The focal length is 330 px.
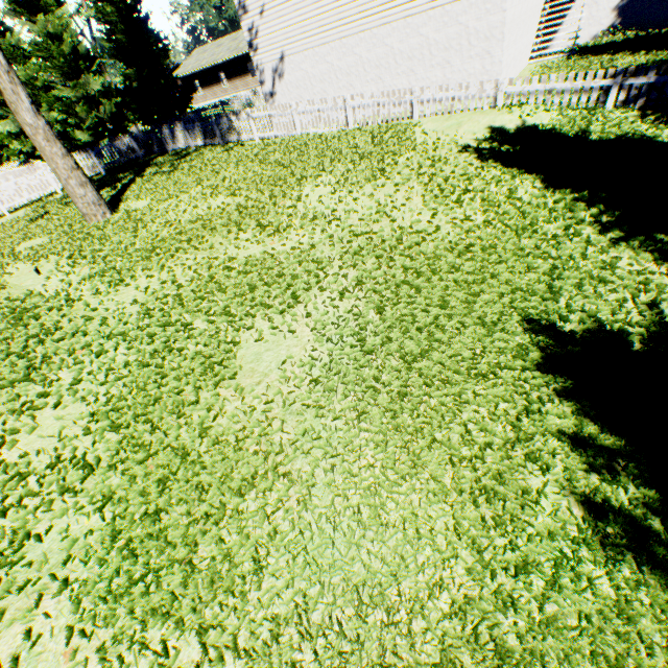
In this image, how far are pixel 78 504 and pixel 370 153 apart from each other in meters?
9.60

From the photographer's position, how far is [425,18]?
11.0 meters

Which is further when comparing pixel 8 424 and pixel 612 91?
pixel 612 91

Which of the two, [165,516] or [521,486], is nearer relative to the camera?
[521,486]

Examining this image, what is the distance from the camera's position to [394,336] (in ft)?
13.4

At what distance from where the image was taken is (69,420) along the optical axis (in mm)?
4051

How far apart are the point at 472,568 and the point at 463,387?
1590mm

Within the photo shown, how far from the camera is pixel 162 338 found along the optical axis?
4.89 metres

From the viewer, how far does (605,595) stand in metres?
2.20

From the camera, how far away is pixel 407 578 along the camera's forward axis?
2.44 m

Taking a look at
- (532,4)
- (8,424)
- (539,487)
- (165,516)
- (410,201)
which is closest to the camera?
(539,487)

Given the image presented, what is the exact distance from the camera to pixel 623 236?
487 cm

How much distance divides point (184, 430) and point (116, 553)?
1169 millimetres

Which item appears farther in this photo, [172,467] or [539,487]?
[172,467]

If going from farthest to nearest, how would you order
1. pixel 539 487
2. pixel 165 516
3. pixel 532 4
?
pixel 532 4 → pixel 165 516 → pixel 539 487

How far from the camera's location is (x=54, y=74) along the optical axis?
77.9 feet

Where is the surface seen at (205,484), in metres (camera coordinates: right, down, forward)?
(-1.21, 1.42, 3.14)

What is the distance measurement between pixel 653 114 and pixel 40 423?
13477 mm

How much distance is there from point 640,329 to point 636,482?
1869mm

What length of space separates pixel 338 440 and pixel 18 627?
2832 mm

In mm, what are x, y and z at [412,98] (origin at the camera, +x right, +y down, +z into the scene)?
(2575, -7691, 10914)

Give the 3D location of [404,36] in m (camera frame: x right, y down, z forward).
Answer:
(2.43, -10.29, 11.53)

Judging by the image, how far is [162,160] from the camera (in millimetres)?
17766
